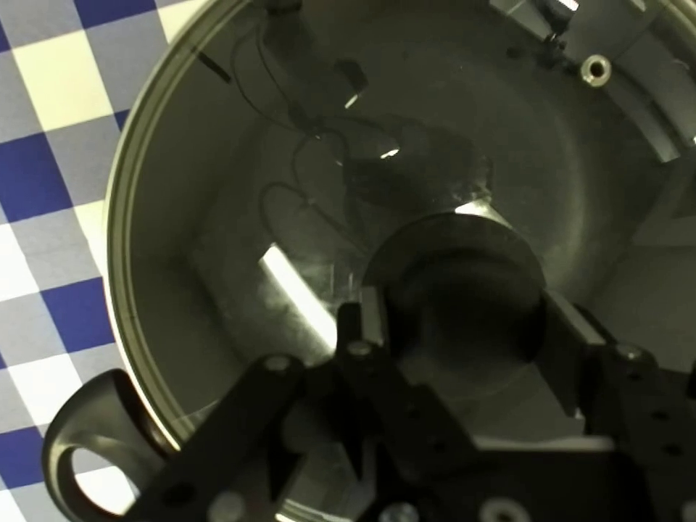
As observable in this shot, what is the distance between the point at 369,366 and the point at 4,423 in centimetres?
33.6

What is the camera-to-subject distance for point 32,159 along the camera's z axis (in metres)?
0.299

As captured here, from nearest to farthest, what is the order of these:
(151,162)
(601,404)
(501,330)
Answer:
(601,404)
(501,330)
(151,162)

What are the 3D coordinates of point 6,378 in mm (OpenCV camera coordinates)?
(-216, 74, 341)

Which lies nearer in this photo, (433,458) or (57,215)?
(433,458)

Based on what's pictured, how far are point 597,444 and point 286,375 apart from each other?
63 millimetres

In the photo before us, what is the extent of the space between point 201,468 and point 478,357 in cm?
9.0

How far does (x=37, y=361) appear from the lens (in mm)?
337

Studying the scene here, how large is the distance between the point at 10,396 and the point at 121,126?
0.631ft

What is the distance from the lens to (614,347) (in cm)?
12.7

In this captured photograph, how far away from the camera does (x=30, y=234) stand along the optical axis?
312 millimetres

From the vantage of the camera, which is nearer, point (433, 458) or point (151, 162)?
point (433, 458)

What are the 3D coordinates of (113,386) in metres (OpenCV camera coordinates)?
(-0.102, 0.055, 0.233)

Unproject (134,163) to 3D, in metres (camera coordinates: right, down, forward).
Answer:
(-0.079, -0.036, 0.198)

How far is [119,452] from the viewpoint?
0.231 meters

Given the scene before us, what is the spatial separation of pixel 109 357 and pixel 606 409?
0.996 feet

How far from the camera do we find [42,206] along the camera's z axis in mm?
307

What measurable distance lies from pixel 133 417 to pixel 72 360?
0.429 feet

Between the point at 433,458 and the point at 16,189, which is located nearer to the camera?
the point at 433,458

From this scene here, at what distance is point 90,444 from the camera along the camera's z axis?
0.230m

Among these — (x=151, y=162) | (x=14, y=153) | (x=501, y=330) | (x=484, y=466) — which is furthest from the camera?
(x=14, y=153)

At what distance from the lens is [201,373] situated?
21.8 centimetres

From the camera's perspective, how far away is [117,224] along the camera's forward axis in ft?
0.665
